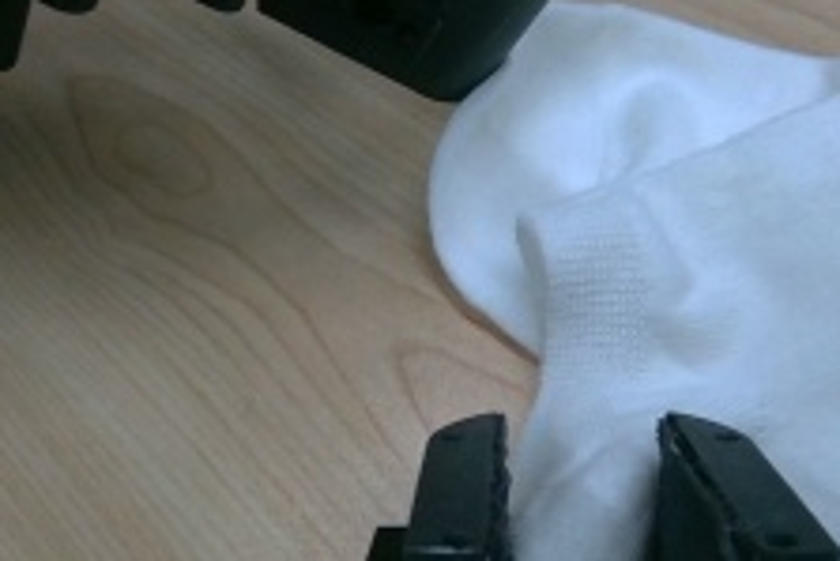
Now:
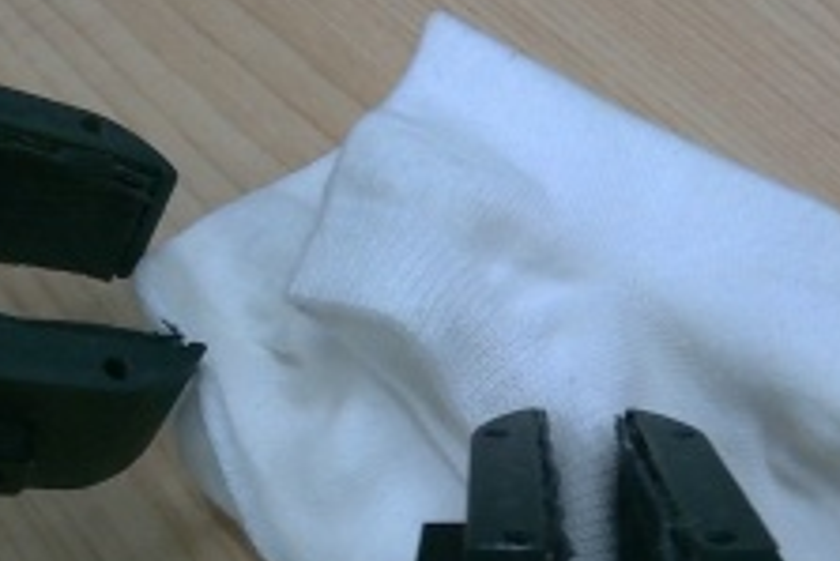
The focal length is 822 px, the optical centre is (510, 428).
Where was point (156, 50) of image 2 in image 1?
out of view
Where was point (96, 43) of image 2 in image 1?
out of view
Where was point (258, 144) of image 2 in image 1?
out of view
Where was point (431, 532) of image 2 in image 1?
on the gripper
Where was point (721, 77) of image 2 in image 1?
out of view
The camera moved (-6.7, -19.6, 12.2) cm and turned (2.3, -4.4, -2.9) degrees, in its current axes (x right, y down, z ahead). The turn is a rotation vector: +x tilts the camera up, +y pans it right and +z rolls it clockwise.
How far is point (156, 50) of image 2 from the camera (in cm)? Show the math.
Match in image 1: out of view, so can't triangulate
Depth by eye: about 17.4 cm
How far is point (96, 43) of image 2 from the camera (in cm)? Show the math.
Match in image 1: out of view, so can't triangulate
Depth by eye: about 17.7 cm
